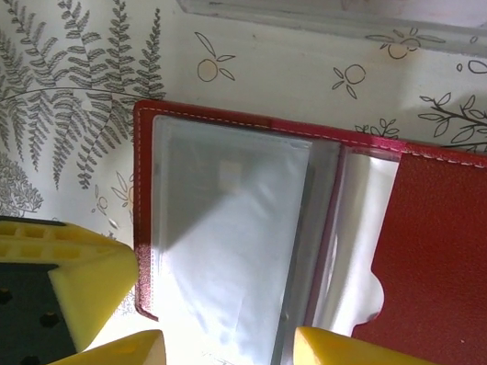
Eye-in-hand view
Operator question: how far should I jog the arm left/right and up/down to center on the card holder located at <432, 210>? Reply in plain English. 0.057 meters right and 0.029 meters up to line up with the card holder located at <432, 210>.
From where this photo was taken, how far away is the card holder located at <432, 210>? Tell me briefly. Roughly 0.101 meters from the viewpoint.
